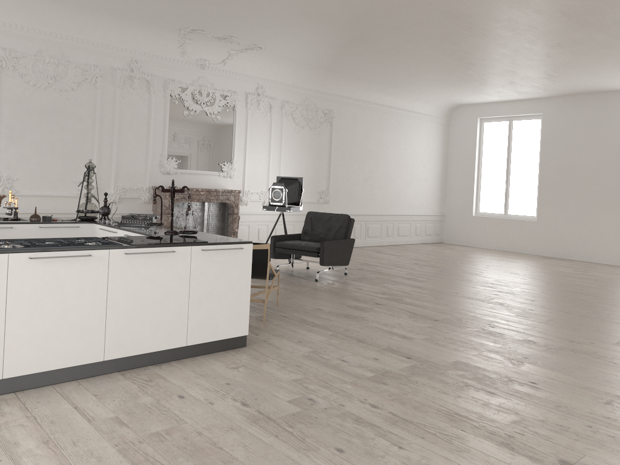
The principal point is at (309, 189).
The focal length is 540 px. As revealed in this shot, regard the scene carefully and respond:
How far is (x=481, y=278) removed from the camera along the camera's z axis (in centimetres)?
887

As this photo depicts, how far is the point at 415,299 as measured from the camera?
684cm

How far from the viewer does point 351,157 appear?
40.7 feet

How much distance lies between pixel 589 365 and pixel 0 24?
8.25 meters

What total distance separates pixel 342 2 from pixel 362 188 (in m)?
6.23

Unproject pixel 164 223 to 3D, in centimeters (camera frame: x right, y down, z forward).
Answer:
(-241, 55, 884)

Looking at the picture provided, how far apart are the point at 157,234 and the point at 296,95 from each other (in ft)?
23.1

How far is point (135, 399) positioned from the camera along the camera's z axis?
10.8 feet

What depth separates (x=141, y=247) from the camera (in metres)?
3.84

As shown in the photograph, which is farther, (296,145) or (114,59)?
(296,145)

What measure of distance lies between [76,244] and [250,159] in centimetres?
694

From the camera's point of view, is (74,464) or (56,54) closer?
(74,464)

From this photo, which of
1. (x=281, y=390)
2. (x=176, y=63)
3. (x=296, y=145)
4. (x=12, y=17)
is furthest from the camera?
(x=296, y=145)

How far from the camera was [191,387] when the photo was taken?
3534 mm

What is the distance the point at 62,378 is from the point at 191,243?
125cm

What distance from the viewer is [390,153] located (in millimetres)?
13342

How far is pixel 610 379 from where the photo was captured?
4118 millimetres

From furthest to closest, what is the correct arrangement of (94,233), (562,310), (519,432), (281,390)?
(562,310)
(94,233)
(281,390)
(519,432)

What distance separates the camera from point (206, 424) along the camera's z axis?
302 centimetres

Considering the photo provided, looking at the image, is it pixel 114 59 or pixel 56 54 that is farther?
pixel 114 59

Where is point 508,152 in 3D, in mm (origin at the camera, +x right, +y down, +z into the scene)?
(5114, -949, 13803)

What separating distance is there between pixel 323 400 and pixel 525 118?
464 inches

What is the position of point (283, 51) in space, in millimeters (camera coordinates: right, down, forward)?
(-492, -2530, 9775)
